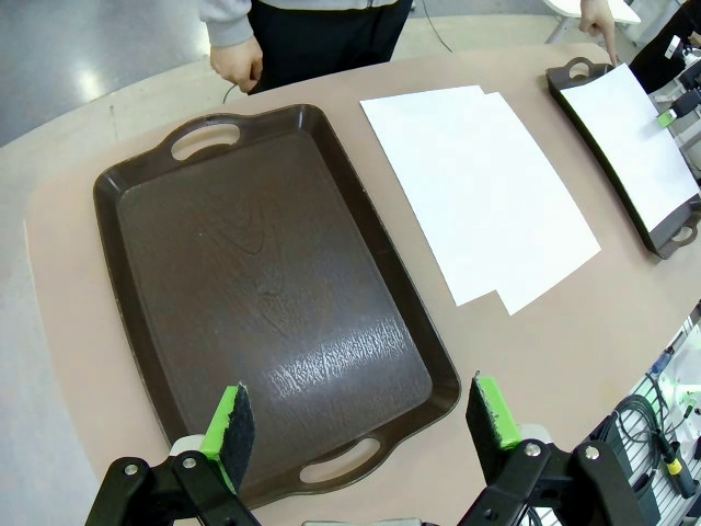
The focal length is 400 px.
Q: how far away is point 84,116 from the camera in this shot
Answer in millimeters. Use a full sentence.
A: The z-distance from the camera to point 84,116 is 1344 millimeters.
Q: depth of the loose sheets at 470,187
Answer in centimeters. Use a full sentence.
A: Looking through the camera, the loose sheets at 470,187 is about 49.3 centimeters away.
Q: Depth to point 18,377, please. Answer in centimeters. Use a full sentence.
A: The estimated depth of point 18,377 from the camera is 102.0 centimeters.
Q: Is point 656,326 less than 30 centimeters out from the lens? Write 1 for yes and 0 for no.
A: 0
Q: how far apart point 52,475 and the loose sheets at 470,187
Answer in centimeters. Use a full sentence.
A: Taking depth into account, point 52,475 and the loose sheets at 470,187 are 151.6 centimeters apart.
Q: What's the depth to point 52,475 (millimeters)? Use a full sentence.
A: The distance from the camera to point 52,475 is 950 millimeters.
